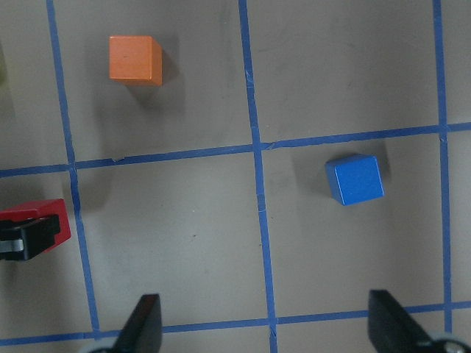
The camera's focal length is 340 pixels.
### Please report the left/right offset of the blue block seen at (354, 176) from the gripper.
right by 12.3 cm

### How far must the end effector move forward until its tips are level with the blue block seen at (354, 176)?
about 23.8 cm

### In the camera's picture, would you move the gripper up or down to point at the blue block seen at (354, 176)?
up

